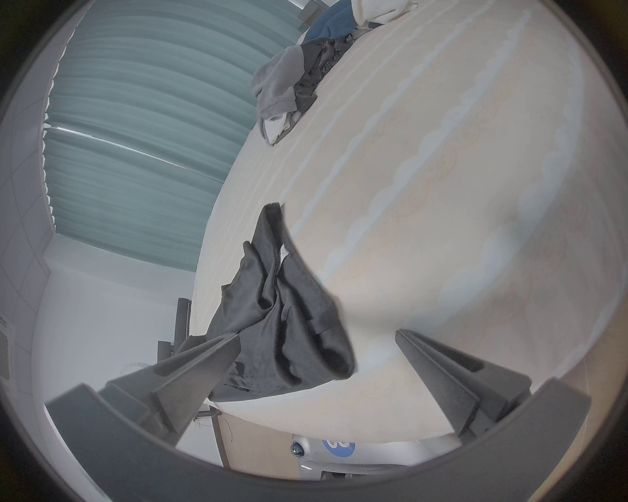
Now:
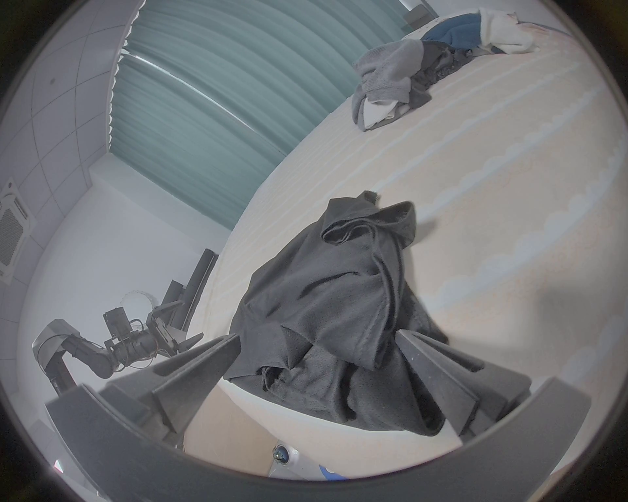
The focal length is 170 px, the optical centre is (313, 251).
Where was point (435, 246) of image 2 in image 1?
[318, 231]
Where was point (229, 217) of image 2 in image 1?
[188, 260]
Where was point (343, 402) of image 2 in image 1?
[287, 373]
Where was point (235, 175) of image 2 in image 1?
[182, 216]
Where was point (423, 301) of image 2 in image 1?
[318, 277]
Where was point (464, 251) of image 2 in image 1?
[336, 227]
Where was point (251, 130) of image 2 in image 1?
[183, 168]
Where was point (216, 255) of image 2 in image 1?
[189, 302]
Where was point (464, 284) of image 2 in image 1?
[339, 253]
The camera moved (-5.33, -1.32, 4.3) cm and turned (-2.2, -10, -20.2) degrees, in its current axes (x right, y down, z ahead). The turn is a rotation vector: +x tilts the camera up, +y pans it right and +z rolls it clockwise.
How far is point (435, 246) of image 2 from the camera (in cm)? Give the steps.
Same point in image 1: (318, 231)
Lens distortion: too large to triangulate
Depth ~ 11.2 cm
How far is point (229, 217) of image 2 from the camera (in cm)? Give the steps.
Same point in image 1: (188, 260)
Lens distortion: too large to triangulate
Depth ~ 235.4 cm
